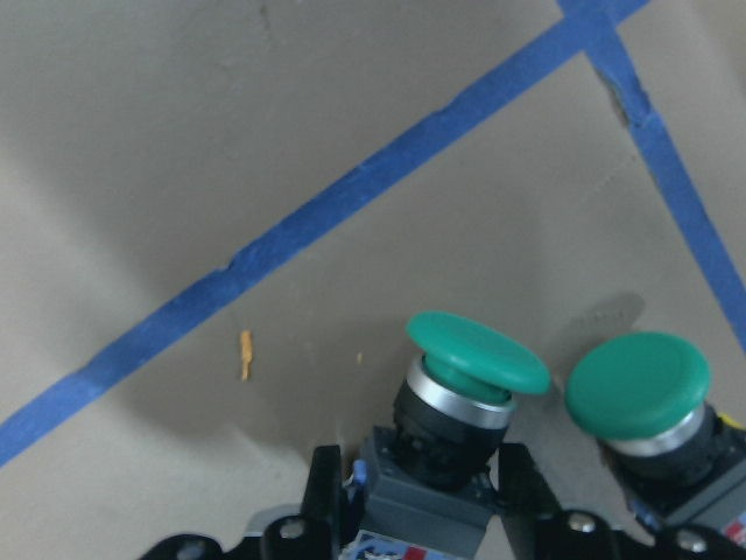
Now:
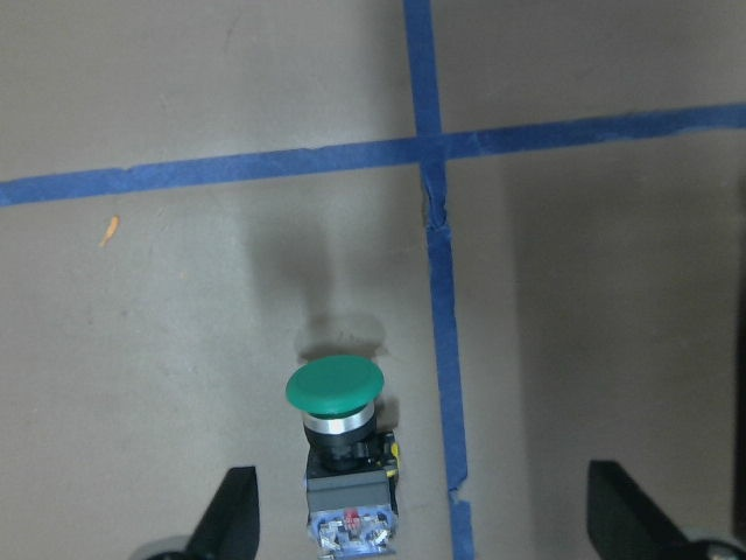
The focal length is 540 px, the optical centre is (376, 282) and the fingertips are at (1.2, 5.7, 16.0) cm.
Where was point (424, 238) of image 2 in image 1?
[633, 143]
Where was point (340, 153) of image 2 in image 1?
[481, 93]
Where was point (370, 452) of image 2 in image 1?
[725, 441]
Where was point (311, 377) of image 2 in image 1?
[607, 392]
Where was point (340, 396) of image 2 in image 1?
[668, 398]
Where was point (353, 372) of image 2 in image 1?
[658, 362]
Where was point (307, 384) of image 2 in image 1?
[611, 404]
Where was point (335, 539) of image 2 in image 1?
out of view
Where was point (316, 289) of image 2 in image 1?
[535, 281]
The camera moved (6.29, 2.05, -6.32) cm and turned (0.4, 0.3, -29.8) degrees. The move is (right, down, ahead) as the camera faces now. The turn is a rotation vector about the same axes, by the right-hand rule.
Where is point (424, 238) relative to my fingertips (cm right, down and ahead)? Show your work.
In image 1: (633, 143)
Lens distortion: small
Corrected for the turn = (633, 143) rotated by (-0.4, -0.3, 29.8) degrees = (663, 292)
Shift in x = 663 - 424 = 239 px
Pixels from centre = 663 - 376 = 287 px
Depth = (focal length * move right - pixels from centre * move ahead) / shift = (540 * 6.29 - 287 * (-6.32)) / 239 = (3396.6 - (-1813.84)) / 239 = 5210.44 / 239 = 21.8 cm
Right of the camera = (x - centre x) * depth / focal length = (424 - 376) * 21.8 / 540 = 1.9 cm
Down from the camera = (y - centre y) * depth / focal length = (238 - 282) * 21.8 / 540 = -1.8 cm
From the fingertips = (right, down, depth) - fingertips = (1.9, -1.8, 21.8) - (1.2, 5.7, 16.0) = (0.7, -7.5, 5.8) cm
Between the fingers? no
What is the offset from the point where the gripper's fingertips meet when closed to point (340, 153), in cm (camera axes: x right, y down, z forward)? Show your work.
In image 1: (481, 93)
Lens distortion: small
Corrected for the turn = (481, 93) rotated by (-0.4, -0.3, 29.8) degrees = (557, 173)
Shift in x = 557 - 340 = 217 px
Pixels from centre = 557 - 376 = 181 px
Depth = (focal length * move right - pixels from centre * move ahead) / shift = (540 * 6.29 - 181 * (-6.32)) / 217 = (3396.6 - (-1143.92)) / 217 = 4540.52 / 217 = 20.9 cm
Right of the camera = (x - centre x) * depth / focal length = (340 - 376) * 20.9 / 540 = -1.4 cm
Down from the camera = (y - centre y) * depth / focal length = (153 - 282) * 20.9 / 540 = -5.0 cm
From the fingertips = (right, down, depth) - fingertips = (-1.4, -5.0, 20.9) - (1.2, 5.7, 16.0) = (-2.6, -10.7, 4.9) cm
Between the fingers? no
